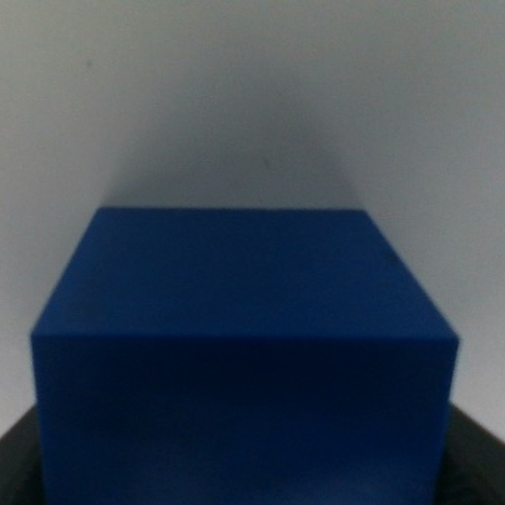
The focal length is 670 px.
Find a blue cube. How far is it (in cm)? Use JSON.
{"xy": [245, 338], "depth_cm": 8.4}
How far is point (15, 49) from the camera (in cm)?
11.8
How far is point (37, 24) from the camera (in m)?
0.12
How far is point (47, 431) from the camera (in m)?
0.09
